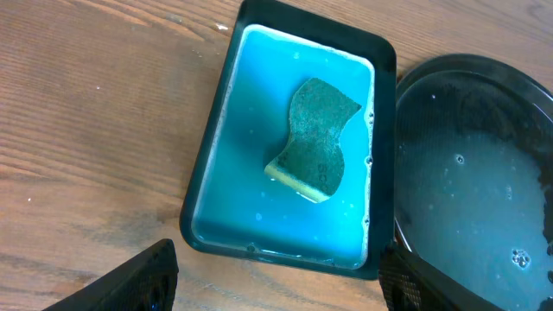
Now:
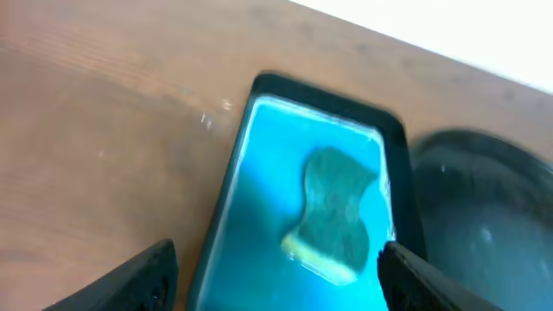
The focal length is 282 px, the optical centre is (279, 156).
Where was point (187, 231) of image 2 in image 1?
[182, 158]
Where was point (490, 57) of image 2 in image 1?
out of view
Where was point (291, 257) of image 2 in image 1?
[274, 180]
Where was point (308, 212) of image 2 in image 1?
[290, 142]
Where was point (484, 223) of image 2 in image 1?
[462, 149]
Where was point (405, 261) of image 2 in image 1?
on the gripper
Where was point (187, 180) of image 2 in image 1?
[180, 111]
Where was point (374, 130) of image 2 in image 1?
[366, 59]
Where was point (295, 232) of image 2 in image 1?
[276, 161]
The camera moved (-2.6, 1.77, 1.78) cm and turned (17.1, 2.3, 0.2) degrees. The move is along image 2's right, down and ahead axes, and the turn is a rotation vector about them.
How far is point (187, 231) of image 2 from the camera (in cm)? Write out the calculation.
Same point in image 1: (182, 158)
Lens distortion: small
Corrected for the turn = (182, 158) rotated by (-17.1, -2.3, -0.2) degrees = (164, 246)
Shift in x = 164 - 187 = -23 px
Pixels from centre = 164 - 279 = -115 px
Depth = (focal length * move right - pixels from centre * move ahead) / shift = (282 * (-2.6) - (-115) * 1.78) / (-23) = (-733.2 - (-204.7)) / (-23) = -528.5 / (-23) = 23.0 cm
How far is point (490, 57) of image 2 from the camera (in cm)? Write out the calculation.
Same point in image 1: out of view, so can't triangulate
Depth by eye: about 60.1 cm
